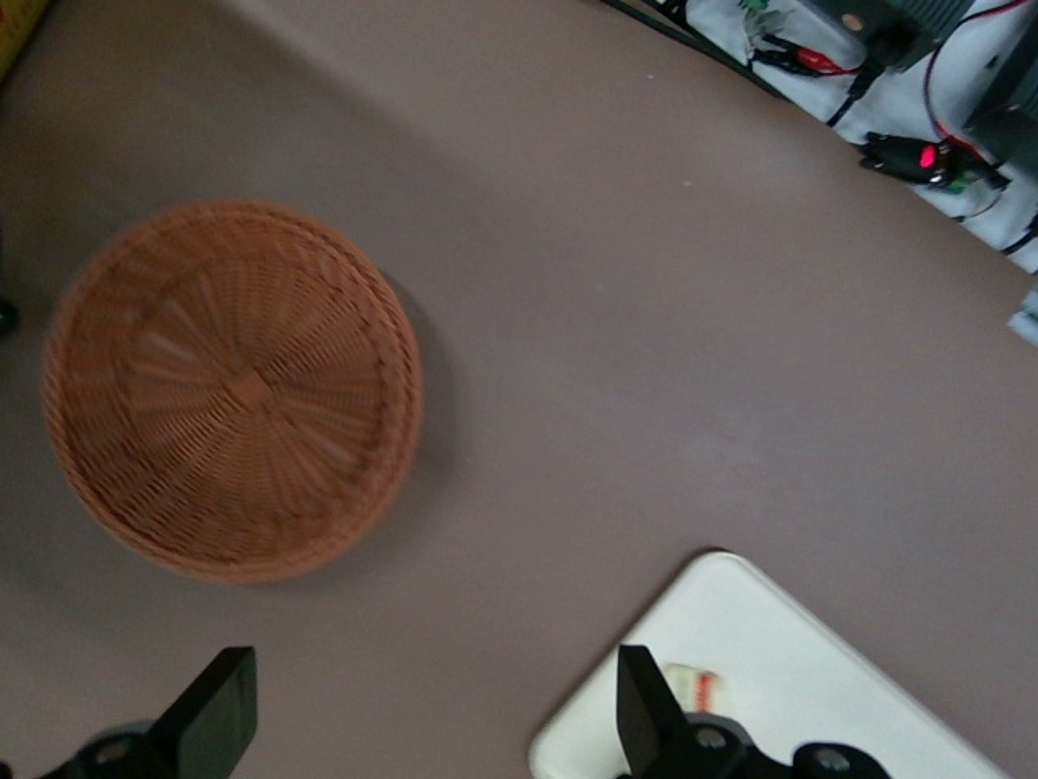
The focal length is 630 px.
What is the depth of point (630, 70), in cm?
51.9
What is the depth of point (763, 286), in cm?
52.7
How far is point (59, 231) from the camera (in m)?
0.521
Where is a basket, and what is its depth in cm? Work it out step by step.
Pixel: (232, 382)
Opposite edges: (232, 202), (232, 581)
Apparent size = 581 - 202 = 379 px
Physical size ≈ 28.8 cm
Distance from the camera = focal length · physical size / apparent size = 630 · 28.8 / 379 = 47.9 cm
